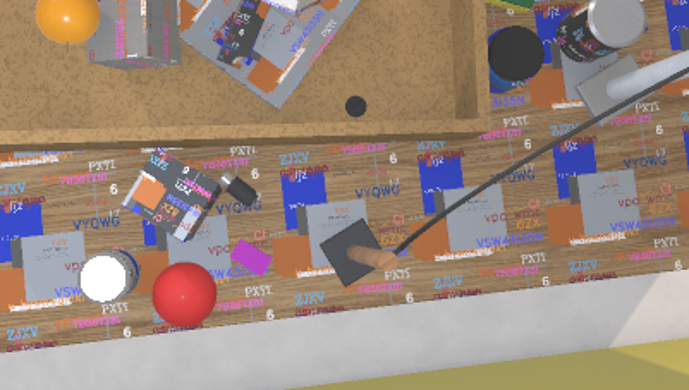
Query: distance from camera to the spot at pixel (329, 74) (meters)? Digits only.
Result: 1.24
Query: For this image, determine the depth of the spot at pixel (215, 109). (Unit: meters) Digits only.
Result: 1.22
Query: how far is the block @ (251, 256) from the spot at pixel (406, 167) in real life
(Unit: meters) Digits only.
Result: 0.21
